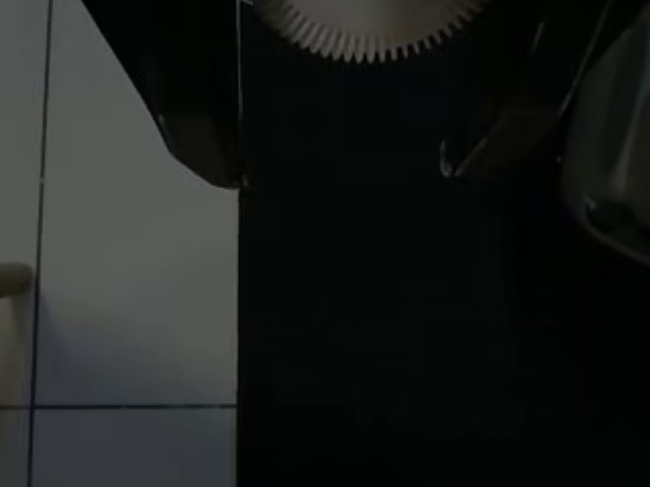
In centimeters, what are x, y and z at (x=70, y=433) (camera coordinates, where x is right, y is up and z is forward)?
(-21.6, -16.1, 66.7)

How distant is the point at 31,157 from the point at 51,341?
17.0 cm

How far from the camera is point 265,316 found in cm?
65.5

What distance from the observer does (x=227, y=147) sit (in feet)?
0.314

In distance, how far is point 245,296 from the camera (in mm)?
661

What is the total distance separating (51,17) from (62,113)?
0.325 ft

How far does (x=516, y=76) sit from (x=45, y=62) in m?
0.729

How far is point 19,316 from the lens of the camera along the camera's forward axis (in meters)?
0.696

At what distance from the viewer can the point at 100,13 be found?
77 millimetres

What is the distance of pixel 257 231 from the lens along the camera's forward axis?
66.8 centimetres

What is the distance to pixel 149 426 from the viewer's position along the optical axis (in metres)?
0.656

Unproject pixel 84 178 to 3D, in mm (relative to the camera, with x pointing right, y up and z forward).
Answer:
(-214, 58, 710)

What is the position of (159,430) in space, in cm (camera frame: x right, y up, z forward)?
(-13.6, -15.4, 65.4)

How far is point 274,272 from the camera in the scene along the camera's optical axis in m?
0.660

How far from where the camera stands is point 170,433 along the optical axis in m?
0.652
